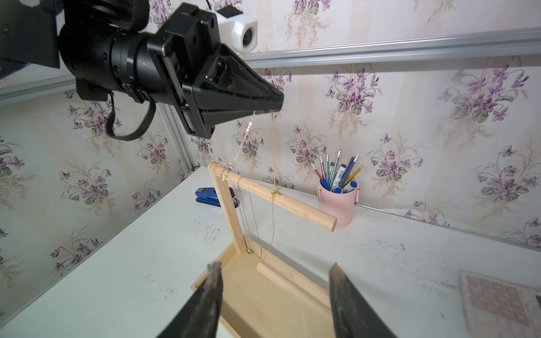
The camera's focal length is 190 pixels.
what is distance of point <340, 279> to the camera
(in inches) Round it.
3 in
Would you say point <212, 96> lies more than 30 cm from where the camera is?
no
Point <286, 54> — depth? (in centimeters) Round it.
43 cm
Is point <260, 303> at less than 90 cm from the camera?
yes
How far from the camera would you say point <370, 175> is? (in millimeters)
537 mm
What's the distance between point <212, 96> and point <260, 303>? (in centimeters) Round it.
39 cm
